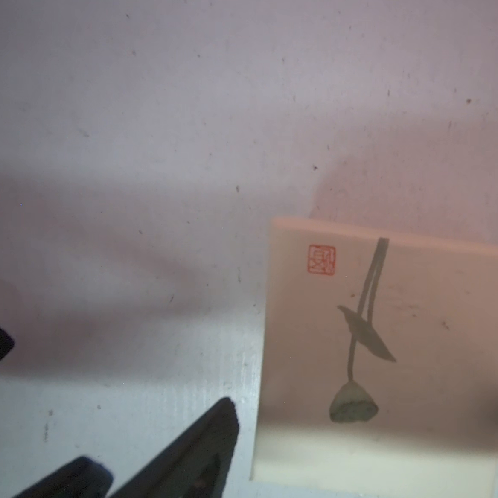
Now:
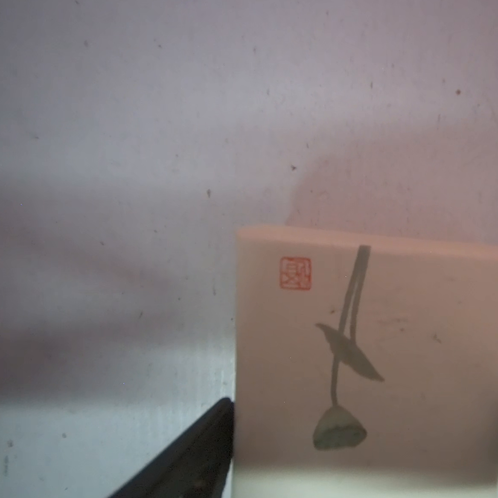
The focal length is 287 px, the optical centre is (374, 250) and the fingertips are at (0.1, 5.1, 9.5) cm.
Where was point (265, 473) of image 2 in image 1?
[285, 437]
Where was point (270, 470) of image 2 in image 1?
[290, 434]
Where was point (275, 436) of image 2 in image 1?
[296, 405]
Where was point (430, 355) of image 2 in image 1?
[437, 339]
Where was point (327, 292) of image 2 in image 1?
[349, 278]
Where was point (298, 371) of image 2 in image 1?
[318, 349]
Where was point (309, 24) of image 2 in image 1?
[333, 37]
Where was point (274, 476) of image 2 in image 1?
[294, 442]
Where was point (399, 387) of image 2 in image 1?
[410, 368]
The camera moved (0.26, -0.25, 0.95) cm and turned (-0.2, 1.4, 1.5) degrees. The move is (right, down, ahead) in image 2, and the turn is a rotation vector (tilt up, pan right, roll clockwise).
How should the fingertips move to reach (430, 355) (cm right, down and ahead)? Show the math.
Match in image 1: (437, 339)
Lens distortion: small
With the camera's turn undone = (437, 339) rotated by (0.2, -1.4, -1.5) degrees = (432, 336)
Shift in y = 336 - 355 = -19 px
Pixels from centre = 336 - 250 = 86 px
Depth = (focal length · move down - pixels from centre · move ahead) / shift = (287 · (-0.25) - 86 · 0.95) / (-19) = (-71.75 - 81.7) / (-19) = -153.45 / (-19) = 8.1 cm
Right of the camera ≈ 1.6 cm
Down from the camera ≈ 2.8 cm
Offset = (right, down, depth) - fingertips = (1.6, 2.8, 8.1) - (0.1, 5.1, 9.5) = (1.5, -2.3, -1.4) cm
Would closing now pinch that exact spot? no
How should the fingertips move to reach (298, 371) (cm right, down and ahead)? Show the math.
Match in image 1: (318, 349)
Lens distortion: small
With the camera's turn undone = (318, 349) rotated by (0.2, -1.4, -1.5) degrees = (313, 350)
Shift in y = 350 - 371 = -21 px
Pixels from centre = 350 - 250 = 100 px
Depth = (focal length · move down - pixels from centre · move ahead) / shift = (287 · (-0.25) - 100 · 0.95) / (-21) = (-71.75 - 95) / (-21) = -166.75 / (-21) = 7.9 cm
Right of the camera ≈ -2.1 cm
Down from the camera ≈ 3.1 cm
Offset = (right, down, depth) - fingertips = (-2.1, 3.1, 7.9) - (0.1, 5.1, 9.5) = (-2.2, -2.0, -1.6) cm
Would closing now pinch that exact spot? no
